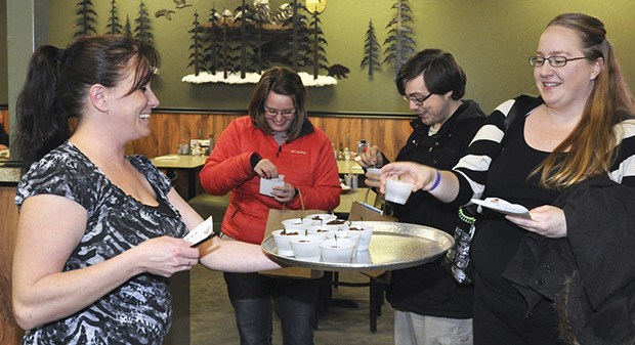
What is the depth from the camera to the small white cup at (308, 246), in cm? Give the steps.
Opposite edges: (290, 240), (322, 240)
Physical span parallel to the image plane ≈ 10.0 cm
Span in the image = 322 − 290 = 32 px
Focal length ≈ 720 px
Depth = focal length × physical span ÷ span in the image = 720 × 10.0 ÷ 32 = 225.0 cm
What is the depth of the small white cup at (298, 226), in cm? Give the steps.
Opposite edges: (281, 224), (321, 221)
Physical span parallel to the image plane ≈ 14.2 cm
Span in the image = √((321 − 281)² + (224 − 221)²) = 40 px
Depth = focal length × physical span ÷ span in the image = 720 × 14.2 ÷ 40 = 255.6 cm
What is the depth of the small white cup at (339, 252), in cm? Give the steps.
Opposite edges: (319, 250), (355, 250)
Physical span parallel to the image plane ≈ 10.4 cm
Span in the image = 355 − 319 = 36 px
Depth = focal length × physical span ÷ span in the image = 720 × 10.4 ÷ 36 = 208.0 cm
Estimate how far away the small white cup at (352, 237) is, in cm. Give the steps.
Opposite edges: (353, 231), (353, 258)
Physical span parallel to the image plane ≈ 8.3 cm
Span in the image = 258 − 231 = 27 px
Depth = focal length × physical span ÷ span in the image = 720 × 8.3 ÷ 27 = 221.3 cm
